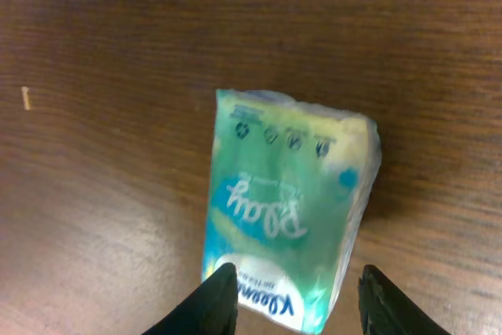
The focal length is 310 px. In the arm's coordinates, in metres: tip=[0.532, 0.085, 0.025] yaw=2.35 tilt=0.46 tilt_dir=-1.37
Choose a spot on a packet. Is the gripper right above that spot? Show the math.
Packet: pixel (295, 165)
Spot straight below the gripper: (297, 278)
Error right in the picture ≈ -0.001 m
Error up in the picture ≈ 0.036 m
Picture right, in the arm's axes = (cos(yaw), sin(yaw)) = (cos(2.35), sin(2.35)) = (-0.703, 0.711)
Picture up, in the arm's axes = (-sin(yaw), cos(yaw)) = (-0.711, -0.703)
Move = error right * picture right + error up * picture up = -0.001 * (-0.703, 0.711) + 0.036 * (-0.711, -0.703) = (-0.025, -0.026) m
Target = tip + move = (0.532, 0.085) + (-0.025, -0.026) = (0.507, 0.059) m
Length of the move = sqrt((-0.025)^2 + (-0.026)^2) = 0.036 m
Lined up (within 0.02 m)? 0.036 >= 0.02, so no
